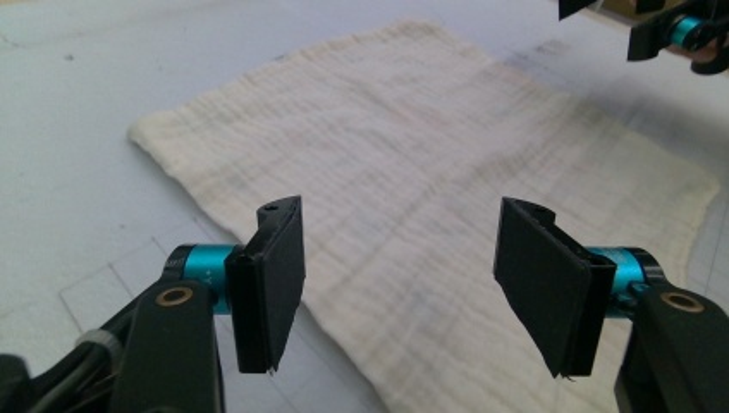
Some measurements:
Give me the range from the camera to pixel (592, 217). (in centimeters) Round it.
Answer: Its depth is about 23 centimeters.
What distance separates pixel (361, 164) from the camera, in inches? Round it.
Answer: 9 inches, roughly.
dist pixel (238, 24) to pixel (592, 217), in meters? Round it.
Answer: Approximately 0.31 meters.
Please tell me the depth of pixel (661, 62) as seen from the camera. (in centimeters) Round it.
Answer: I'd estimate 41 centimeters.
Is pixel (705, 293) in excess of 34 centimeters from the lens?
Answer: nope
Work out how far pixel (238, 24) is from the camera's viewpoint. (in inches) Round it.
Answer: Depth: 12 inches.
